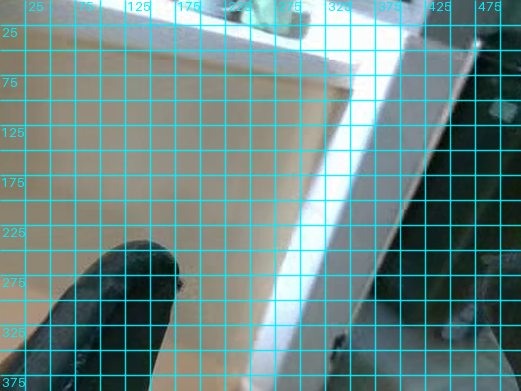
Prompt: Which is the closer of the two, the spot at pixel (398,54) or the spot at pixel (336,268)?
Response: the spot at pixel (398,54)

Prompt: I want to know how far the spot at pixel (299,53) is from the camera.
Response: roughly 60.1 cm

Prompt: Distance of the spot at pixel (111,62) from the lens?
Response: roughly 50.0 cm

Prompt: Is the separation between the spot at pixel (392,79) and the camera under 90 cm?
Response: yes

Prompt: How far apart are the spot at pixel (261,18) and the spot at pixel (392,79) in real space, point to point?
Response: roughly 19.6 cm

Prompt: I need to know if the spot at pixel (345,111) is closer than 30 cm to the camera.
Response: no

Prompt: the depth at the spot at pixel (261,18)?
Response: roughly 66.0 cm

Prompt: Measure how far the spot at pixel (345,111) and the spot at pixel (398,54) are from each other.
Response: roughly 10.3 cm

